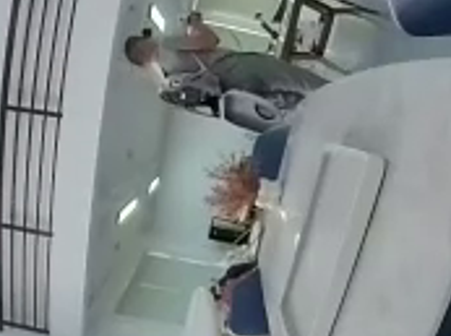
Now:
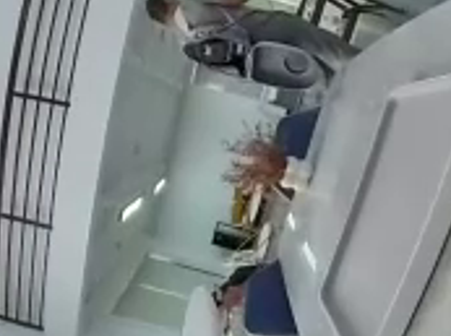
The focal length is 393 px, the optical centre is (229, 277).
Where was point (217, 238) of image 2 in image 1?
[214, 232]
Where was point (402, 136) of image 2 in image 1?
[331, 187]
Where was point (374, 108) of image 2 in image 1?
[316, 155]
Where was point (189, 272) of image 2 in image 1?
[187, 267]
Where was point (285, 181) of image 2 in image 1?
[258, 201]
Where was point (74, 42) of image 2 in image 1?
[62, 54]
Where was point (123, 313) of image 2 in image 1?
[126, 312]
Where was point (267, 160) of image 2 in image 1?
[241, 184]
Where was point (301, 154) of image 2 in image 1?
[272, 176]
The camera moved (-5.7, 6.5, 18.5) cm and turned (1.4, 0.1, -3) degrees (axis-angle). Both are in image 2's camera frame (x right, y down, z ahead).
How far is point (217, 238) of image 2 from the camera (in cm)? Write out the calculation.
In image 1: (214, 232)
Lens distortion: small
With the camera's turn undone = (214, 232) rotated by (-1.4, -0.1, 3) degrees = (215, 241)
Disparity in y = 241 - 238 = 3 px, too small to triangulate
Depth ≈ 694.2 cm
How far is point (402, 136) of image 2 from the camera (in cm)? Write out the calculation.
In image 1: (331, 187)
Lens distortion: too large to triangulate
Depth ≈ 55.2 cm
